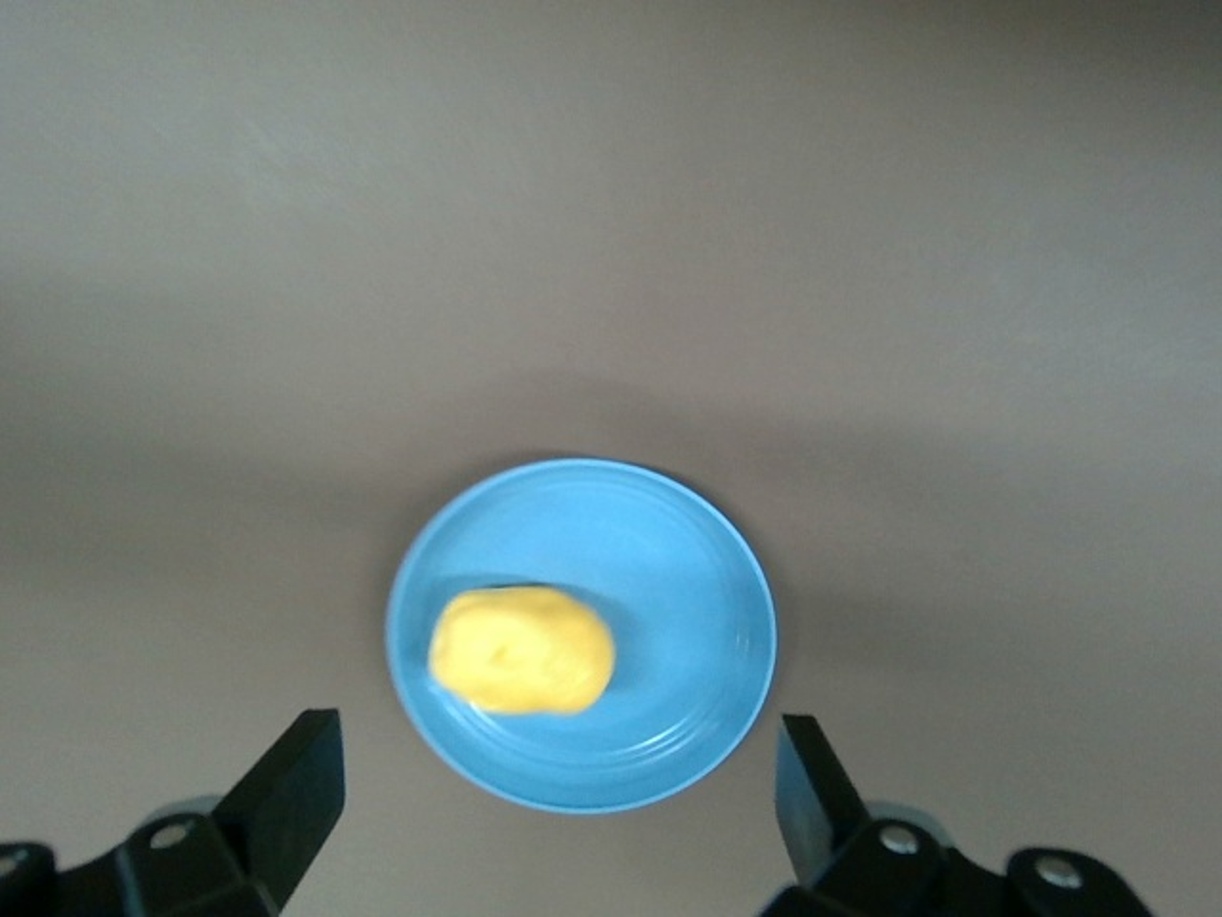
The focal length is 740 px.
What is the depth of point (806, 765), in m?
0.125
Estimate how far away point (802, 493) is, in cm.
39.6
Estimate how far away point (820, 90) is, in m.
0.357
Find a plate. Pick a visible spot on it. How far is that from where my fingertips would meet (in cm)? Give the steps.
Where the fingertips would meet: at (567, 730), depth ~ 16.4 cm
Plate: at (613, 533), depth ~ 39.8 cm
Ahead = object depth - fingertip depth = 39.8 - 16.4 = 23.4 cm
Right of the fingertips ~ 1.0 cm
Down from the fingertips ~ -2.1 cm
Distance = sqrt(ahead**2 + right**2 + down**2) = sqrt(23.4**2 + 1.0**2 + (-2.1)**2) = 23.5 cm
